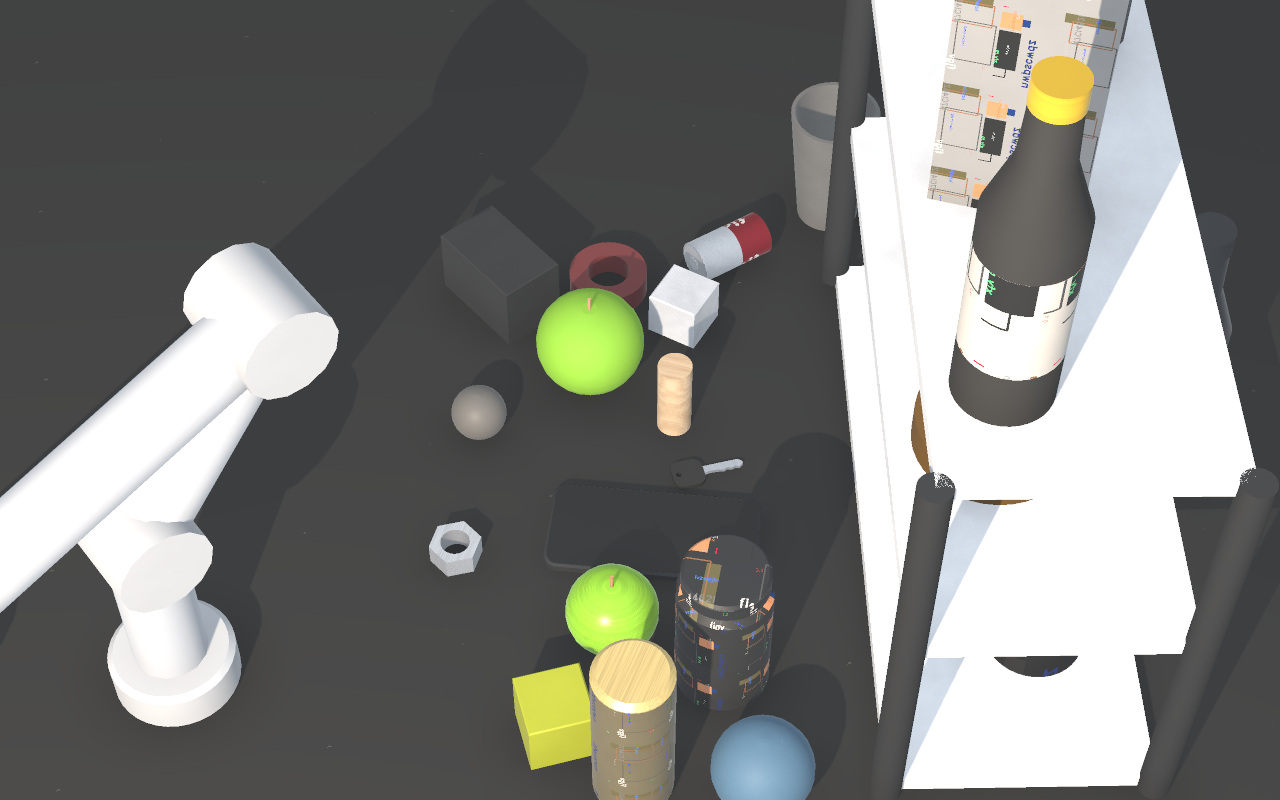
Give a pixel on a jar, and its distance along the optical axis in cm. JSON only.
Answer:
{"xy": [724, 622], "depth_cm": 142.9}

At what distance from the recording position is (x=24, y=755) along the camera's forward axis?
149.0cm

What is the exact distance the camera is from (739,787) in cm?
141.8

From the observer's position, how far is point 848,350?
66.70 inches

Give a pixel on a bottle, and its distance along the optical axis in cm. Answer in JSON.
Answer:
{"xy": [1027, 258], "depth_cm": 114.4}

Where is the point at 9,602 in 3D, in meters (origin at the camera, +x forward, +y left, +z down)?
(1.304, 0.361, 0.116)

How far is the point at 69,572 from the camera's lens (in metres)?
1.581

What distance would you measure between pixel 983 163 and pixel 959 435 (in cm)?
17.7

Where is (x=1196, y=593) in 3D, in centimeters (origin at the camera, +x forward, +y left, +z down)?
(157.1, -38.4, 13.4)

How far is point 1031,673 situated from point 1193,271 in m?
0.322

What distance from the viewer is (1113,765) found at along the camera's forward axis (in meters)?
1.472

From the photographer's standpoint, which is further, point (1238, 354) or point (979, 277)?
point (1238, 354)

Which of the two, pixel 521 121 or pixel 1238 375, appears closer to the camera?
pixel 1238 375

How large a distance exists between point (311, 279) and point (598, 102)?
295 millimetres

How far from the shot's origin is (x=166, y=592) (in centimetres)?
139.9

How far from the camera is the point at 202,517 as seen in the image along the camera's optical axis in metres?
1.611

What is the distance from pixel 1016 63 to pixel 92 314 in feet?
2.603

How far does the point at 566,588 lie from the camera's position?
1.573 m
